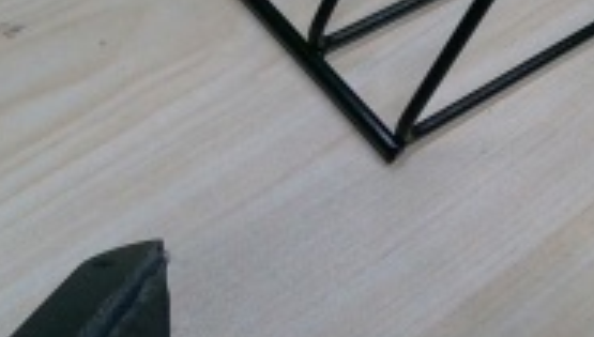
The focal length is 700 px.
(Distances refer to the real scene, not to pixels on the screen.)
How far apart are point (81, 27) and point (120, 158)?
41 mm

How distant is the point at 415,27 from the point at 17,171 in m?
0.102

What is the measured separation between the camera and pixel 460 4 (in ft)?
0.617

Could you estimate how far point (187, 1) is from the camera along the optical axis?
18.4 cm

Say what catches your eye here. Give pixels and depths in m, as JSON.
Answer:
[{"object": "rack", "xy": [412, 36], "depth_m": 0.181}]

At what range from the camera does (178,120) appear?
0.535 ft

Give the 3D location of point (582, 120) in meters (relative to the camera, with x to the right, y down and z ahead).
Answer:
(0.070, -0.012, 0.167)

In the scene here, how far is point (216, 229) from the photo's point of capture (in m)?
0.149

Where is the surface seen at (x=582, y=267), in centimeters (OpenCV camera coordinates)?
(6.2, 2.1, 14.5)

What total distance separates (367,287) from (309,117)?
45 millimetres

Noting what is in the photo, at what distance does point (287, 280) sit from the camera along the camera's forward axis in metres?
0.142

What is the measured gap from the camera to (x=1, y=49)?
17.3 cm

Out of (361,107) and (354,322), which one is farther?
(361,107)

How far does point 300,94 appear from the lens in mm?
169

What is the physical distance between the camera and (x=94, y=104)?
0.541ft

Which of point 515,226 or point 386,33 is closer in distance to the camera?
point 515,226

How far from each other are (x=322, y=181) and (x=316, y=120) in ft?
0.055

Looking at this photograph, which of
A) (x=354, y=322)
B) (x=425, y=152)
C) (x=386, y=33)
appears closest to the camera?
(x=354, y=322)
